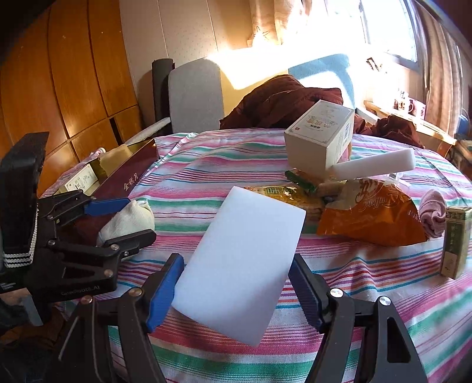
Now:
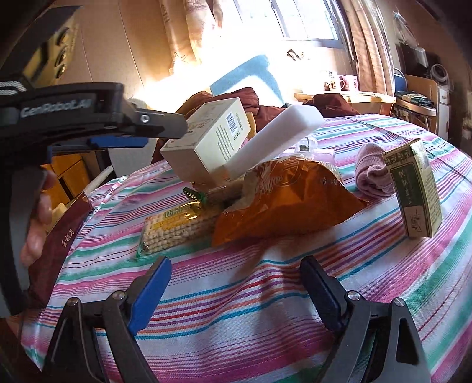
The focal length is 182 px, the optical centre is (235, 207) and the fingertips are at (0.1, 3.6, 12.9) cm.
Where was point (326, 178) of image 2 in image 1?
[411, 211]
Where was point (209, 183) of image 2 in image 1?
[315, 176]
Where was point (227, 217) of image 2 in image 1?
[331, 213]
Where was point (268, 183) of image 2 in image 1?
[375, 199]
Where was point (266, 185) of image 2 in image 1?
[372, 200]
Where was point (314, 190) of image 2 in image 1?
[402, 217]
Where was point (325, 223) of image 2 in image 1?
[397, 242]
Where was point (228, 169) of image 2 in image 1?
[338, 171]
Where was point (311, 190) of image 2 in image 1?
[401, 216]
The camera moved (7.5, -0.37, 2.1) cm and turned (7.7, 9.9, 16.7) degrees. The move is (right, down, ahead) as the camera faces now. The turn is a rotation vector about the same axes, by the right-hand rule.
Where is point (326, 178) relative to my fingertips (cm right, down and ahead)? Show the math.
In image 1: (411, 211)
Lens distortion: too large to triangulate
Depth by eye ~ 11.1 cm
Right of the camera ~ 6.2 cm
Down from the camera ~ -1.9 cm
From the fingertips = (right, down, depth) - fingertips = (6.2, -1.9, 11.1) - (0.1, 3.6, 12.9) = (6.1, -5.5, -1.8) cm
Between the fingers? no
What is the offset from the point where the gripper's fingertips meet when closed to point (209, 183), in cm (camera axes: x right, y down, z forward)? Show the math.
In image 1: (315, 176)
Lens distortion: too large to triangulate
Depth by eye ~ 17.9 cm
Right of the camera = (x - centre x) * depth / focal length = (209 - 235) * 17.9 / 182 = -2.6 cm
Down from the camera = (y - centre y) * depth / focal length = (183 - 207) * 17.9 / 182 = -2.4 cm
From the fingertips = (right, down, depth) - fingertips = (-2.6, -2.4, 17.9) - (0.1, 3.6, 12.9) = (-2.7, -6.0, 5.0) cm
Between the fingers? no
